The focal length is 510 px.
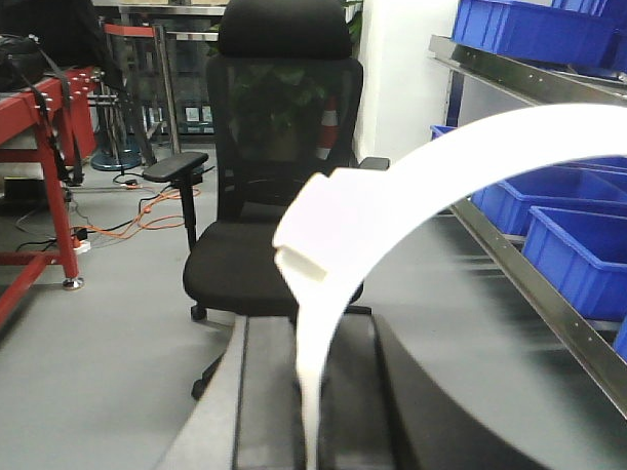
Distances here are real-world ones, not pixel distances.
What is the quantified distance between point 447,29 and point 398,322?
1.335 metres

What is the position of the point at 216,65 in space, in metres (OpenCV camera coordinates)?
(-0.301, -0.527, 1.564)

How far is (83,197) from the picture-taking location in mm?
2746

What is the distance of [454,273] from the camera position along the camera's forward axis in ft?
7.041

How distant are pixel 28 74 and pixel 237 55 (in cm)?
73.7

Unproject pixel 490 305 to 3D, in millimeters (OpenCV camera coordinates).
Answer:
(669, 266, 1956)

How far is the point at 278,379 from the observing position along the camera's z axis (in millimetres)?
88

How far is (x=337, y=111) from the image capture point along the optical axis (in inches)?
63.61

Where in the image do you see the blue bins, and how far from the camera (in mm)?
(585, 252), 1299 mm

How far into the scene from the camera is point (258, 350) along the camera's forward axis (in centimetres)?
9.4

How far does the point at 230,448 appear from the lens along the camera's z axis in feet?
0.243

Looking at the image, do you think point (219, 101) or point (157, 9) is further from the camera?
point (157, 9)

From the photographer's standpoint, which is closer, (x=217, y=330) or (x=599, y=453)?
(x=599, y=453)

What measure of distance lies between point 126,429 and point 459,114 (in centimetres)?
190.4

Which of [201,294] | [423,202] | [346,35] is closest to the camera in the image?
[423,202]

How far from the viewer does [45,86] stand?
1741mm

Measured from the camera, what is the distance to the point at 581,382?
63.76 inches

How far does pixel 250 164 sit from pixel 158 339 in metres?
0.672
